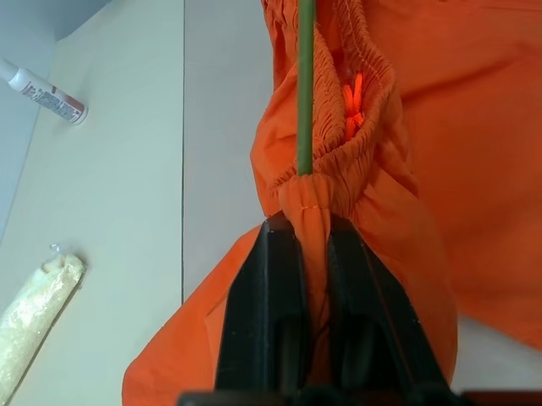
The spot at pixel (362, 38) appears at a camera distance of 132 mm.
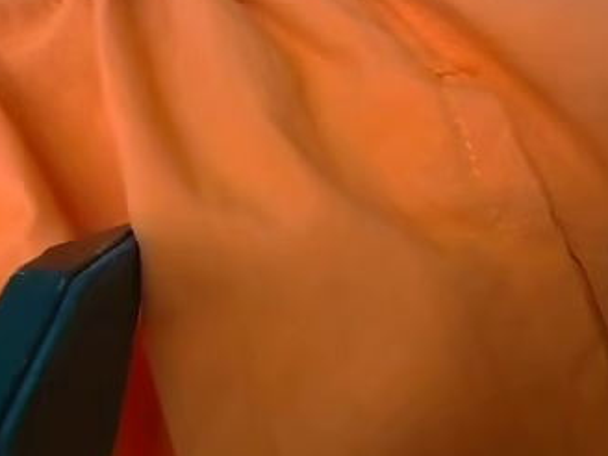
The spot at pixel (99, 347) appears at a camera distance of 83 mm.
